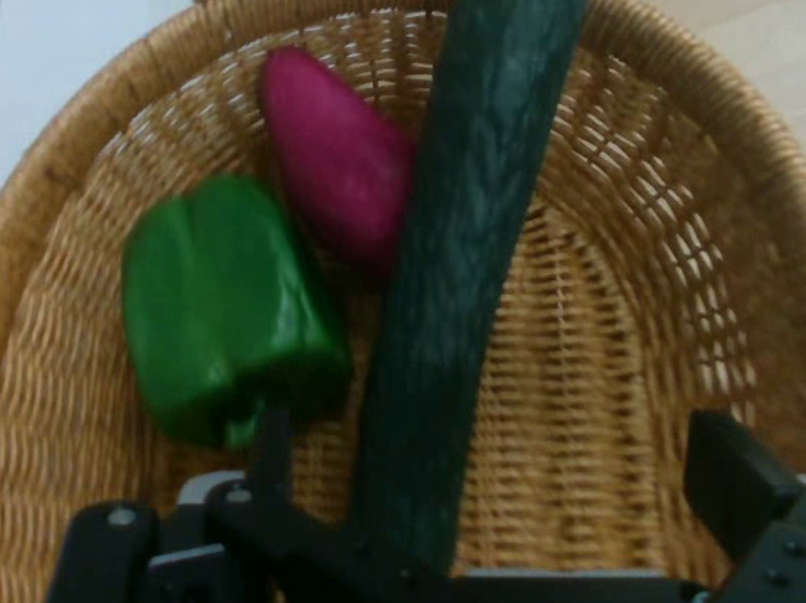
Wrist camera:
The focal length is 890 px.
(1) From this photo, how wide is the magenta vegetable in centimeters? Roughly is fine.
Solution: approximately 4 cm
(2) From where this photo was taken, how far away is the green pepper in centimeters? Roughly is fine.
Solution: approximately 27 cm
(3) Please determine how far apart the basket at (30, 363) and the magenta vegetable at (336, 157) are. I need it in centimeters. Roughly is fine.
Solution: approximately 12 cm
